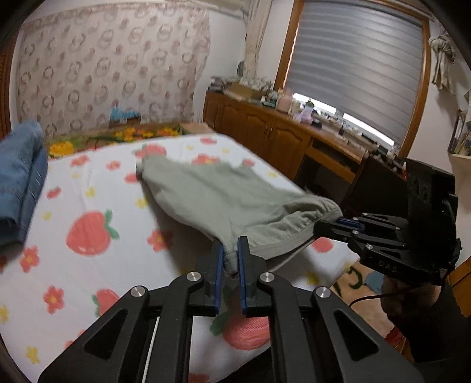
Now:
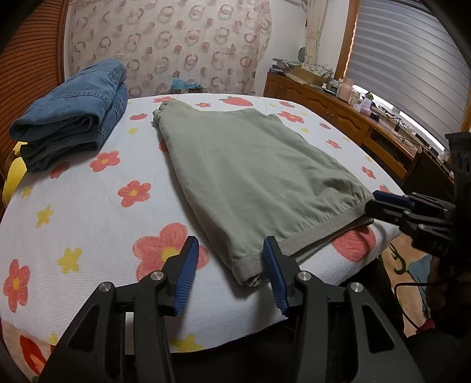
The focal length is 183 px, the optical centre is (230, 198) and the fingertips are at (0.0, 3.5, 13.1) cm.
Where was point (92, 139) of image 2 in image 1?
[14, 237]
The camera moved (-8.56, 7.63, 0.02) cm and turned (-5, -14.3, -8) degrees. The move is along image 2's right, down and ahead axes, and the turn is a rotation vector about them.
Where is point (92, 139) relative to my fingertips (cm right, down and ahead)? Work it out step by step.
Same point in image 1: (14, 237)
Lens distortion: too large to triangulate
Estimated depth ≈ 17.5 cm
Right of the camera ≈ -17.6 cm
Down from the camera ≈ -7.5 cm
From the fingertips = (right, down, depth) − fingertips = (-17.6, -7.5, 17.5) − (0.0, 3.5, 13.1) = (-17.6, -11.0, 4.4) cm
Between the fingers? no
